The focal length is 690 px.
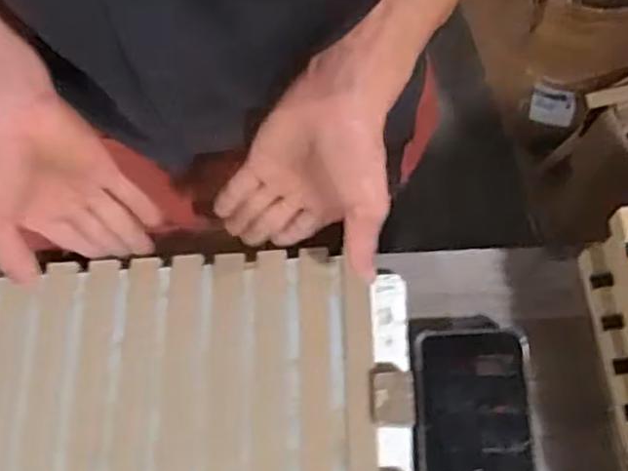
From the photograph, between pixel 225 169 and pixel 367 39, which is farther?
pixel 225 169

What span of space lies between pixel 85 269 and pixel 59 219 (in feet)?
0.18

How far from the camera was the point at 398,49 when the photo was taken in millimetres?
397

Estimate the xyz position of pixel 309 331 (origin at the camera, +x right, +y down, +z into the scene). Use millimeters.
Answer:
(-2, 69, 504)

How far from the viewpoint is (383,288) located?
1.692ft

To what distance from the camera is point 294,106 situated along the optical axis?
41.7 centimetres

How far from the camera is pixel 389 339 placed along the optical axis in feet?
1.66

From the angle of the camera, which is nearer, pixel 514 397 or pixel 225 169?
pixel 514 397

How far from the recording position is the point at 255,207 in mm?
489

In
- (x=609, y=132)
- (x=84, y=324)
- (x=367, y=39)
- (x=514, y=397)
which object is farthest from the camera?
(x=609, y=132)

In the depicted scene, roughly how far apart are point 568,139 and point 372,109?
84.6 cm

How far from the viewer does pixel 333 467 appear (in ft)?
1.53

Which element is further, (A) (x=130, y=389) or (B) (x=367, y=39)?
(A) (x=130, y=389)

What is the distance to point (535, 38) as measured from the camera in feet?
3.34

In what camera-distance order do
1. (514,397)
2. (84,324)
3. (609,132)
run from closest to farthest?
(514,397) < (84,324) < (609,132)

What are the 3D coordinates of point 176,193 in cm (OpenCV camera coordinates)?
(-11.3, -3.5, 59.5)

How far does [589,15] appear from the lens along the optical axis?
0.96 m

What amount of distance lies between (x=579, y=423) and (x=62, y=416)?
0.38m

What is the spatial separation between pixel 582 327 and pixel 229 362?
10.41 inches

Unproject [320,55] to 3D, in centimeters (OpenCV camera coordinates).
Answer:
(0.4, -10.6, 40.6)

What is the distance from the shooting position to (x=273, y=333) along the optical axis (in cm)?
50.7

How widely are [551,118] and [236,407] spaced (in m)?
0.88

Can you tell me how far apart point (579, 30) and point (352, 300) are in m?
0.69
